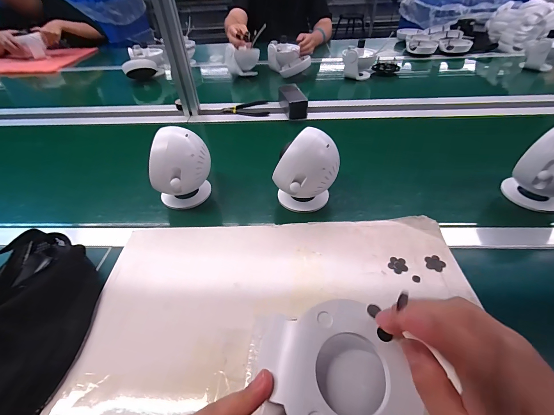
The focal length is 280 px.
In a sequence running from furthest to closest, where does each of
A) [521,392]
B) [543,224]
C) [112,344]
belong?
1. [543,224]
2. [112,344]
3. [521,392]

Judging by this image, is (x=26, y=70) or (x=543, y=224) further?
(x=26, y=70)

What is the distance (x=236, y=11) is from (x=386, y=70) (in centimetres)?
71.0

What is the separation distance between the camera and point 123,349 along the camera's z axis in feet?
1.045

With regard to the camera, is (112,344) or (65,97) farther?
(65,97)

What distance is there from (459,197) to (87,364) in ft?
2.065

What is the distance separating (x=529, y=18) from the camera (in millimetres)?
1162

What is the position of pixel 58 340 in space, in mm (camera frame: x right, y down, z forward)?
(-252, 154, 319)

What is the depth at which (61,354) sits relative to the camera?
1.028 feet

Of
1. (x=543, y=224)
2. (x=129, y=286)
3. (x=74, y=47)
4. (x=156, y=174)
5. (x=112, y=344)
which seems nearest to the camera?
(x=112, y=344)

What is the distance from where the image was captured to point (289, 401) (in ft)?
0.548

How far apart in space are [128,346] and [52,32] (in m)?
1.633

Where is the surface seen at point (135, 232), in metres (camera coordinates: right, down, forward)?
(-0.235, 0.042, 0.458)

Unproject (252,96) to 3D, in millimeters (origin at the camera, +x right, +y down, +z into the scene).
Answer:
(-97, -432, 1079)

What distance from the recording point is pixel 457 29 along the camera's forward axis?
1270 millimetres

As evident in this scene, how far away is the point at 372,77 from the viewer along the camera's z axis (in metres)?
1.010

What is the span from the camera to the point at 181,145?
44.0cm

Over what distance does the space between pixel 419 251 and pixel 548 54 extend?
1073mm

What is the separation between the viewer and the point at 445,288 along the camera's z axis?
36.7 cm

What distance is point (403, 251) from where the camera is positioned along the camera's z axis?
41.0cm

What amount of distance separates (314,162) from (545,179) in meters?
0.359

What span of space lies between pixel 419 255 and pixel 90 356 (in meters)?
0.442

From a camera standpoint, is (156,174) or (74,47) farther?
(74,47)
